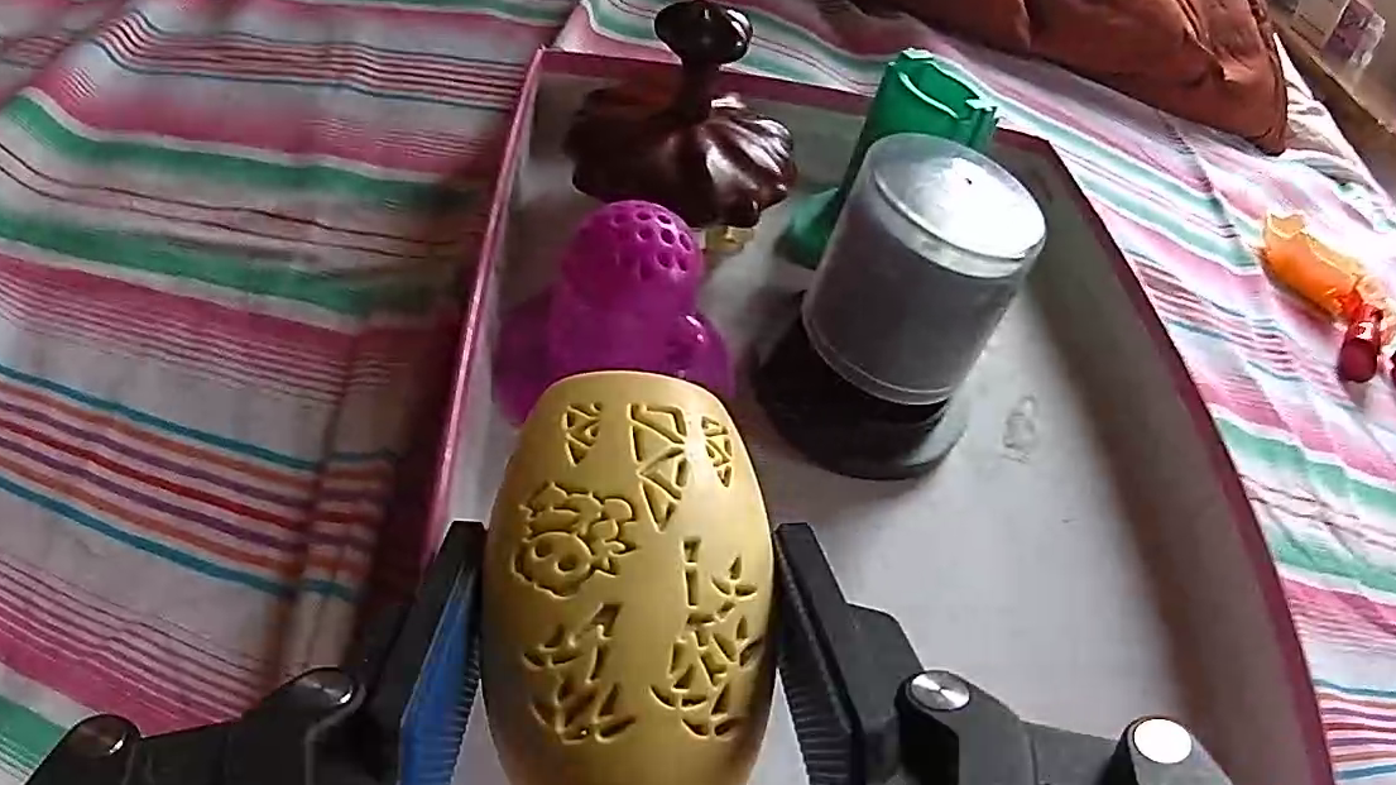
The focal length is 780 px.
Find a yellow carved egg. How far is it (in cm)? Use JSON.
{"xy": [628, 608], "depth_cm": 9.0}
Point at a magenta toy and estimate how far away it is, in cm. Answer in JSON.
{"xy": [615, 305], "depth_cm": 15.6}
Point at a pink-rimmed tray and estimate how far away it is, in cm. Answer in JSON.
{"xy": [1088, 546], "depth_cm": 16.7}
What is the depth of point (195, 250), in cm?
19.9
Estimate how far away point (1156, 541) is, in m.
0.170
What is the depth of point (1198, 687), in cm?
14.1
